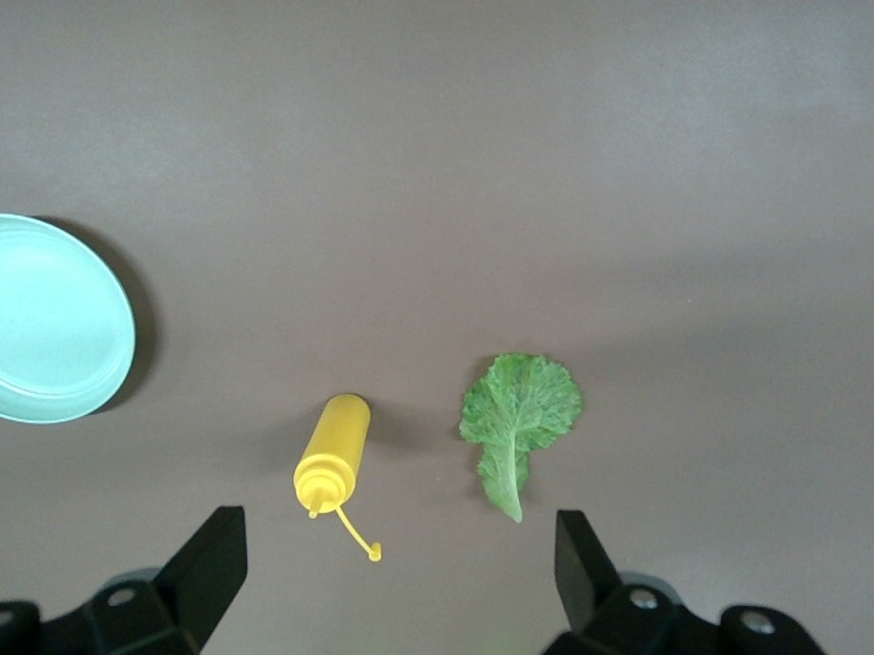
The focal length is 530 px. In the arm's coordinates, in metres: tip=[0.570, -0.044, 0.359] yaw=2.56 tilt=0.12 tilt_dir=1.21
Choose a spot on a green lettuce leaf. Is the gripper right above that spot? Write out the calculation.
Green lettuce leaf: pixel (526, 401)
Going straight down, the gripper lands at: (415, 307)
Gap right in the image ≈ 0.107 m
Gap up in the image ≈ -0.094 m
Image right, in the arm's axes = (cos(yaw), sin(yaw)) = (cos(2.56), sin(2.56)) = (-0.836, 0.549)
Image up, in the arm's axes = (-sin(yaw), cos(yaw)) = (-0.549, -0.836)
Move = gap right × image right + gap up × image up = 0.107 × (-0.836, 0.549) + (-0.094) × (-0.549, -0.836) = (-0.038, 0.137) m
Target = tip + move = (0.570, -0.044) + (-0.038, 0.137) = (0.532, 0.093) m
Length of the move = √((-0.038)² + 0.137²) = 0.142 m
Lined up (within 0.02 m)? 0.142 ≥ 0.02, so no
